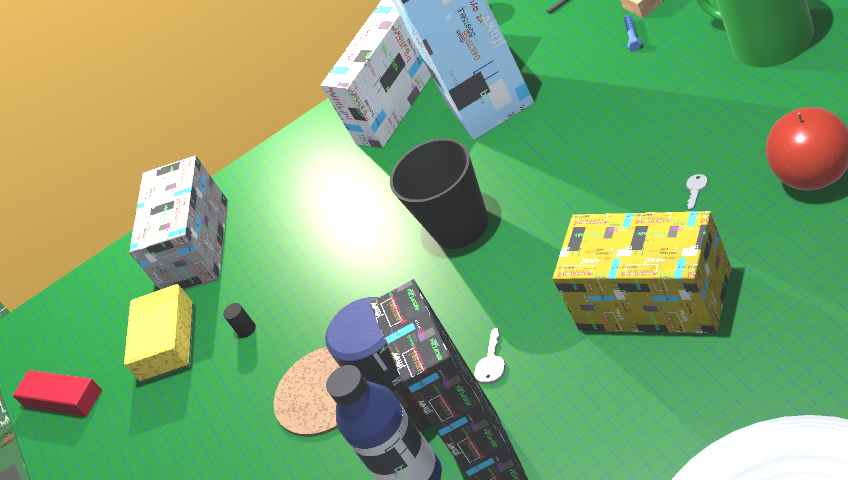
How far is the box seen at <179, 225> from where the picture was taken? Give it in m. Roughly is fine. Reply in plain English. Measured from the camera, the box seen at <179, 225> is 1.4 m away.
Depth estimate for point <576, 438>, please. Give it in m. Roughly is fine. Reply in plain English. The depth of point <576, 438> is 1.2 m.
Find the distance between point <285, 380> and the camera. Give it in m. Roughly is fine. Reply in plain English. Relative to the camera, point <285, 380> sits at a depth of 1.3 m.
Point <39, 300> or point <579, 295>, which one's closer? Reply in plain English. Looking at point <579, 295> and point <39, 300>, the camera sits closer to point <579, 295>.
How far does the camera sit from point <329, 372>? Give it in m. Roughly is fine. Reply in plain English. The image puts point <329, 372> at a depth of 1.3 m.
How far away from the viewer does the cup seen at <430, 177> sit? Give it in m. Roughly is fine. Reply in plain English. In this image, the depth of the cup seen at <430, 177> is roughly 1.4 m.
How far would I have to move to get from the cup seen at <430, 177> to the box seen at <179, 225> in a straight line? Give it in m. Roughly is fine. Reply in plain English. The box seen at <179, 225> lies at a distance from the cup seen at <430, 177> of about 0.3 m.
